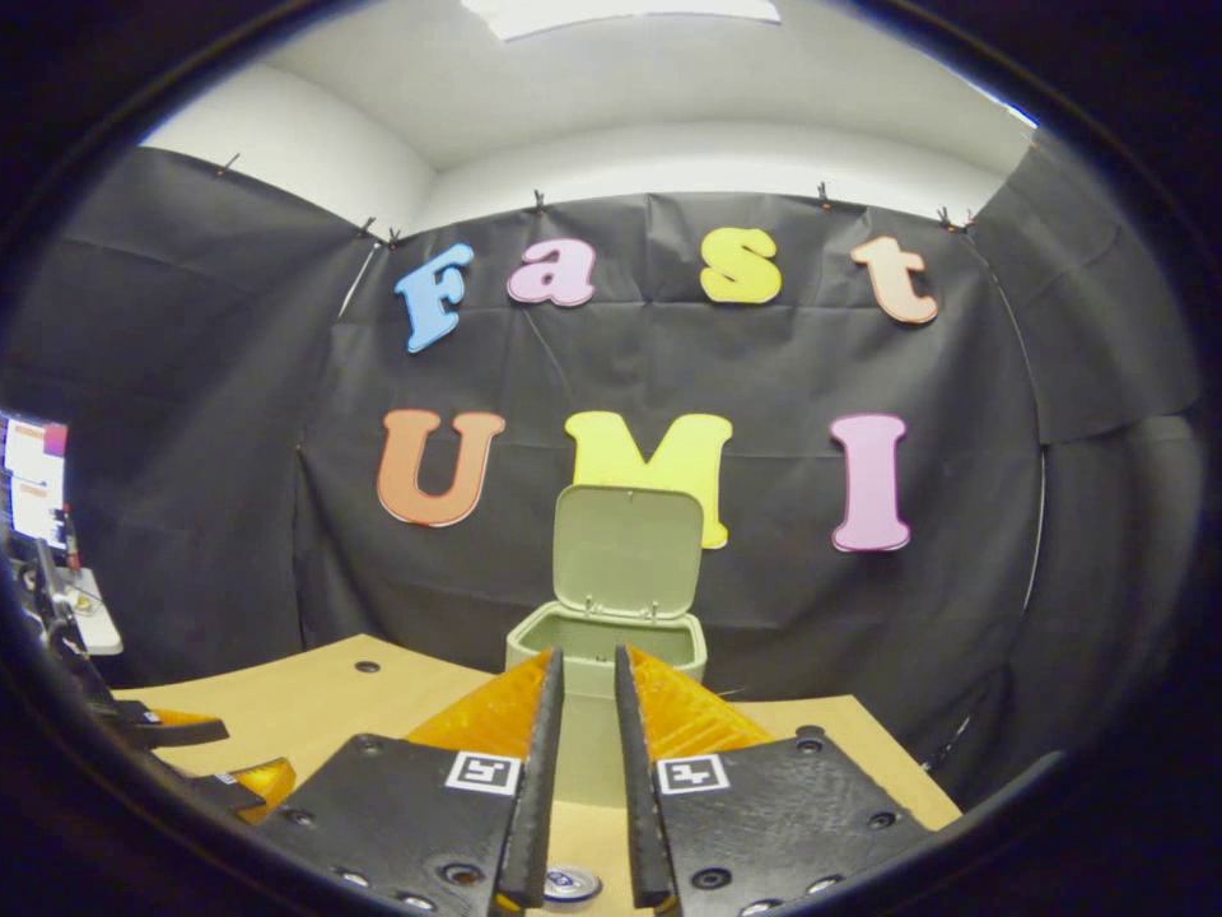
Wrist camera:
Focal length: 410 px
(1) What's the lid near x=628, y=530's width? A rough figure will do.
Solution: 192 millimeters
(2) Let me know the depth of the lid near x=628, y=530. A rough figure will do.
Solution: 521 millimeters
